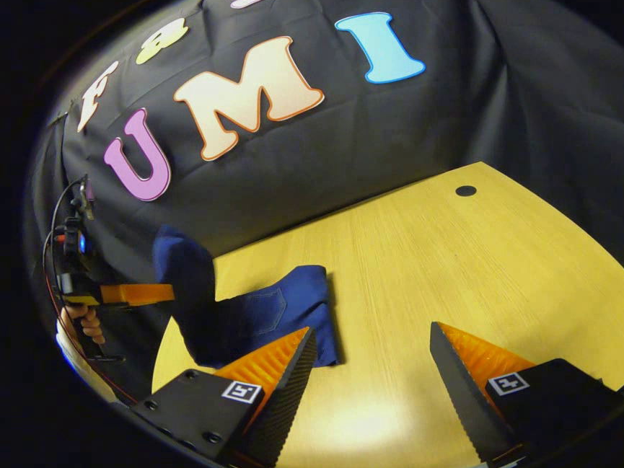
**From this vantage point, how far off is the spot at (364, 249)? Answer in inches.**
approximately 20.6 inches

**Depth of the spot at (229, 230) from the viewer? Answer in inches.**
approximately 31.1 inches

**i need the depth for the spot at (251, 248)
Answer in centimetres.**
approximately 83.5 centimetres

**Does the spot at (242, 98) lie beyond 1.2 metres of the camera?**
no

